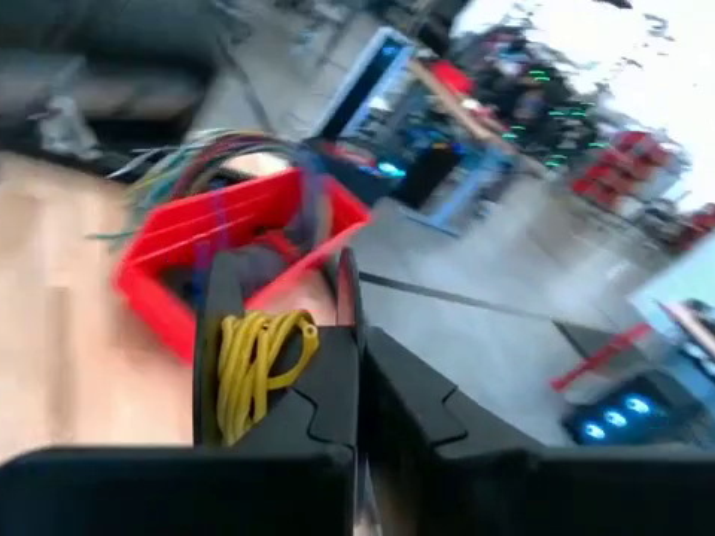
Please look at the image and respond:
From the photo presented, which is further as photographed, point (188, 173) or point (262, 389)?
point (188, 173)

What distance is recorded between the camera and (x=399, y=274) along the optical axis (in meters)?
2.852

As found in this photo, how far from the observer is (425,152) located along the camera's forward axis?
350.2 centimetres

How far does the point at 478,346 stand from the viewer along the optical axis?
110.03 inches

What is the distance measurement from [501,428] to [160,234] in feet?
1.231

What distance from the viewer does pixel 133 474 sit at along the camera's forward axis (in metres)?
0.032

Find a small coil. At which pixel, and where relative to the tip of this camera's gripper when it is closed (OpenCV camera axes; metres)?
(259, 359), offset (-0.021, 0.003, -0.004)

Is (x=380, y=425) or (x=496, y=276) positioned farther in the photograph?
(x=496, y=276)

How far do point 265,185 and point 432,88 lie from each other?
124.45 inches

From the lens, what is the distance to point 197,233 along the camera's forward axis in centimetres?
43.6

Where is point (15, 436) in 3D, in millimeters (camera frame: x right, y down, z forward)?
(-216, 107, 280)

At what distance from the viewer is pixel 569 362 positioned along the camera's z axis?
3419 millimetres

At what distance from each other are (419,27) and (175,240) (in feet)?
12.980

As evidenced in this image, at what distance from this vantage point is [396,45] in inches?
97.97

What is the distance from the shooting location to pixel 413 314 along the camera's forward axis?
2.607 metres

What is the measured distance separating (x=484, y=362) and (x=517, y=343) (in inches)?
20.56

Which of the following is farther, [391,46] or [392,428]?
[391,46]

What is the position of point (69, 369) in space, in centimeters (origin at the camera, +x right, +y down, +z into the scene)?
(-21.3, 7.5, 33.2)
